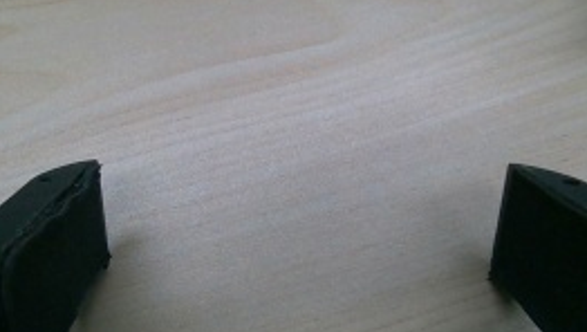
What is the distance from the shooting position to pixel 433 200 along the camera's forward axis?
0.360 feet

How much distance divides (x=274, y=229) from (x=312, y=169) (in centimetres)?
1.7

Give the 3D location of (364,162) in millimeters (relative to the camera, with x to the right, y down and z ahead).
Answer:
(16, -1, 113)

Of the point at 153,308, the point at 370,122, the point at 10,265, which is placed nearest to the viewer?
the point at 10,265

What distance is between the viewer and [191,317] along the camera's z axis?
9.5cm

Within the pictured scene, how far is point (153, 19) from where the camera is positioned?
5.15 inches

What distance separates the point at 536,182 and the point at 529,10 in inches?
3.12

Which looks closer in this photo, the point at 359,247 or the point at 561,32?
the point at 359,247

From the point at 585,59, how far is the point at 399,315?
8.6cm

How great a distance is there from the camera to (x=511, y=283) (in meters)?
0.094

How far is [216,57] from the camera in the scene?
12.5 centimetres

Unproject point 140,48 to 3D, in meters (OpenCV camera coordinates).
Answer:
(-0.041, -0.031, 0.126)

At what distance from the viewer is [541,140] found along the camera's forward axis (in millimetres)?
119

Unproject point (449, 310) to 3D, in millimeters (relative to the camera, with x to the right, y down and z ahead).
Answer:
(31, 29, 99)

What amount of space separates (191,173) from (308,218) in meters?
0.028

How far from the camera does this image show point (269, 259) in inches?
3.98

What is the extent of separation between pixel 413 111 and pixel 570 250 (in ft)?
0.178

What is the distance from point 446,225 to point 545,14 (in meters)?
0.073

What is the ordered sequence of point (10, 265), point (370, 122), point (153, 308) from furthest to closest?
point (370, 122) > point (153, 308) > point (10, 265)

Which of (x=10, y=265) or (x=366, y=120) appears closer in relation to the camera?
(x=10, y=265)

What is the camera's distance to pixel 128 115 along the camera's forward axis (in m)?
0.116

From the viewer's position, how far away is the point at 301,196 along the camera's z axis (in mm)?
108

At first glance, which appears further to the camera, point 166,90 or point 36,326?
point 166,90
